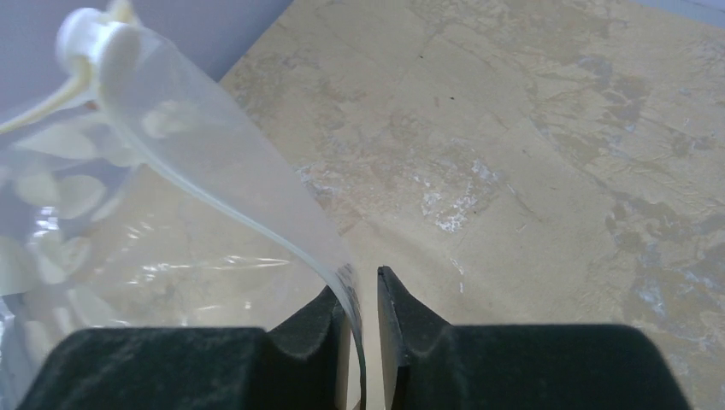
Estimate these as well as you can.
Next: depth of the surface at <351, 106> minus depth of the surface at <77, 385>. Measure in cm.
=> 39 centimeters
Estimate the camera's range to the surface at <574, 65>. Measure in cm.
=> 36 centimeters
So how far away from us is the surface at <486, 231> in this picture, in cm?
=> 33 centimeters
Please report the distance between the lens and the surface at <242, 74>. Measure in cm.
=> 50 centimeters
